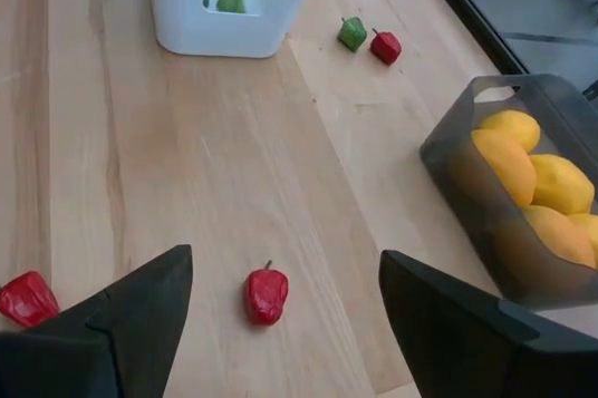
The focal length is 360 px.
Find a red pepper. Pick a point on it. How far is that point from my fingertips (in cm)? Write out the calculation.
Where the fingertips would meet: pixel (290, 261), depth ≈ 10.9 cm
Red pepper: pixel (268, 294), depth ≈ 23.0 cm
Ahead = object depth - fingertip depth = 23.0 - 10.9 = 12.1 cm
Right of the fingertips ≈ -0.3 cm
Down from the fingertips ≈ 4.2 cm
Straight-line distance = sqrt(ahead^2 + right^2 + down^2) = sqrt(12.1^2 + (-0.3)^2 + 4.2^2) = 12.8 cm
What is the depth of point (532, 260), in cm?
27.2
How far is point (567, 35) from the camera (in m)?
2.865
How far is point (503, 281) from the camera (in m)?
0.300
